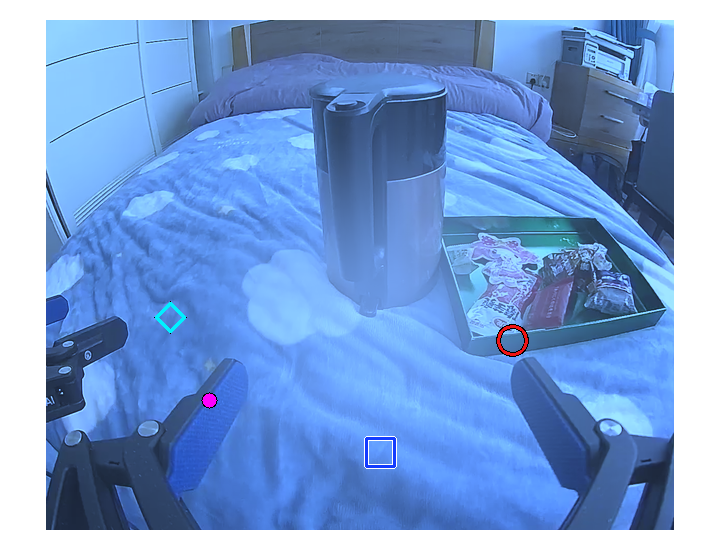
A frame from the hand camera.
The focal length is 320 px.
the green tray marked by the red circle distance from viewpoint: 0.280 metres.
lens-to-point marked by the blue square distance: 0.220 metres.
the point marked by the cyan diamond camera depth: 0.343 metres.
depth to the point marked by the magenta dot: 0.086 metres.
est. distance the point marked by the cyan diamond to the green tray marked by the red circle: 0.391 metres.
